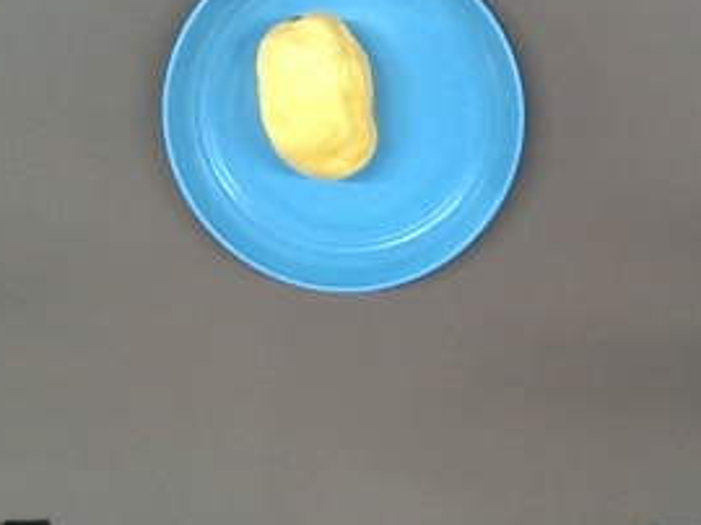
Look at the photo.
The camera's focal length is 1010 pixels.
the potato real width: 59 mm
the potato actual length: 87 mm
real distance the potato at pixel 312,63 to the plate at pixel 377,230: 112 mm
